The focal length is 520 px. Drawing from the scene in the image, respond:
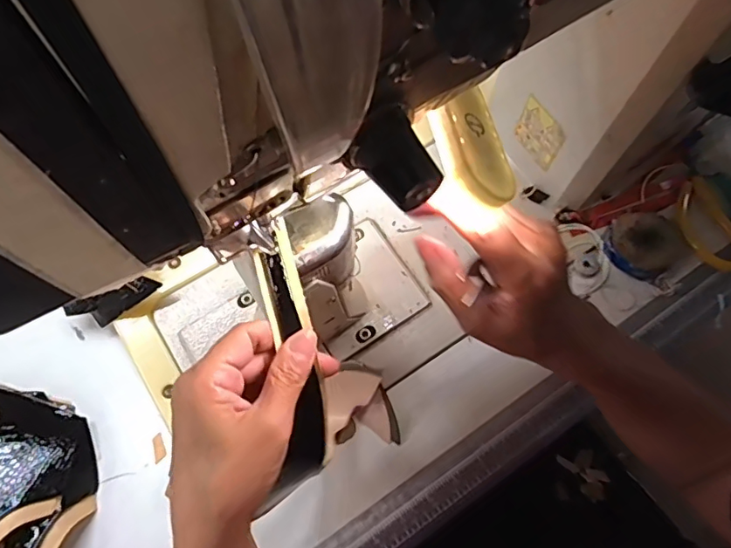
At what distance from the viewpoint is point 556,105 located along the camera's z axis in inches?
16.20

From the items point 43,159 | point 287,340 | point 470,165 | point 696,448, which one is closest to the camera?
point 43,159

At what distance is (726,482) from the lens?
0.349 metres

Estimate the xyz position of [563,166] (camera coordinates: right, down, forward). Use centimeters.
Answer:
(17.2, -9.3, 44.7)

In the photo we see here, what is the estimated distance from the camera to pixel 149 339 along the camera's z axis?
0.463 meters

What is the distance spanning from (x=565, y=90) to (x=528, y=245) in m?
0.201

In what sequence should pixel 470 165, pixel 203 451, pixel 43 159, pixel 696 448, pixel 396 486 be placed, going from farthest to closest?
pixel 396 486, pixel 696 448, pixel 203 451, pixel 470 165, pixel 43 159

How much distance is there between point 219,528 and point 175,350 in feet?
0.771

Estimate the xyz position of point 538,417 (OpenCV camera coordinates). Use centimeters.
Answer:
(14.3, 11.9, 42.9)

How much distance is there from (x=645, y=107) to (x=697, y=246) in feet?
0.577

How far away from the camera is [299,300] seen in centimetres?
29.3

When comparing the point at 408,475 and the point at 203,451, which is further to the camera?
the point at 408,475

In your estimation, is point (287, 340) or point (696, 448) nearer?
point (287, 340)

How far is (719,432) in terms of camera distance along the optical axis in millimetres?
349

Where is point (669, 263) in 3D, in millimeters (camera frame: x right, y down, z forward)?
(269, -10, 454)

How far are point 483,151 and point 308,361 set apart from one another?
141 millimetres

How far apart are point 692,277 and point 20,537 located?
57.5 cm

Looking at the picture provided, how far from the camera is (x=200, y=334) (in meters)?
0.451

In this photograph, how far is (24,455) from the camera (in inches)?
16.06

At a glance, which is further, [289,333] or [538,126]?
[538,126]

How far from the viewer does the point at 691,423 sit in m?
0.347

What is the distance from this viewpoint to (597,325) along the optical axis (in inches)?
11.91

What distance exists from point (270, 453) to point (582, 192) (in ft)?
1.187
